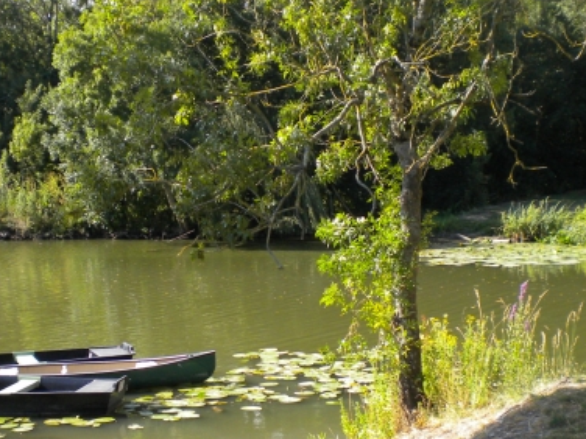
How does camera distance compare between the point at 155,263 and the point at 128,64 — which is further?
the point at 155,263

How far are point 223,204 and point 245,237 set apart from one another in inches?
30.4

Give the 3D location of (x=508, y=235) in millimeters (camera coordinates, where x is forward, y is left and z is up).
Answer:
(33434, -7433, -583)

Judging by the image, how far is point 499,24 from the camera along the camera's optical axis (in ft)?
30.2

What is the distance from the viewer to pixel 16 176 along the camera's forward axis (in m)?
42.4

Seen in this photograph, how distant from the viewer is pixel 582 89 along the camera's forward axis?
4351cm

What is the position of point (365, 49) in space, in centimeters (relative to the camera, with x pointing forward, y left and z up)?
(878, -65, 152)

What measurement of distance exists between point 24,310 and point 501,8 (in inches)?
576

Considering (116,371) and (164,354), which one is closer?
(116,371)

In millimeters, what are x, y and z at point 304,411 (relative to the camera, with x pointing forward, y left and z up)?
(12045, -148, -2436)

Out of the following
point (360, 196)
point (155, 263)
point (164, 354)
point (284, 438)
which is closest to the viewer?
point (284, 438)

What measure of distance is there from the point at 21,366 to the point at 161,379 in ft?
7.26

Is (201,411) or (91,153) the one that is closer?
(91,153)

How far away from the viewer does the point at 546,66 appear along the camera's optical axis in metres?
42.0

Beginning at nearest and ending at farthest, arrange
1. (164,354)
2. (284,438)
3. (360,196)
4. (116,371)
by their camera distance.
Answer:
1. (284,438)
2. (116,371)
3. (164,354)
4. (360,196)

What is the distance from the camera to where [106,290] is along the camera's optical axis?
2376 cm

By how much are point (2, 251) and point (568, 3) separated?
76.1 ft

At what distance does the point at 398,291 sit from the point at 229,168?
1.83 meters

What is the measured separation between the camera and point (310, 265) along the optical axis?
91.5ft

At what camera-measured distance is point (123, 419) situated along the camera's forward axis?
39.6 ft

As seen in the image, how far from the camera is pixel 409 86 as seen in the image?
8.50 m

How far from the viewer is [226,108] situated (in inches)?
346

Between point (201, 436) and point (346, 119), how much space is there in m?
4.57
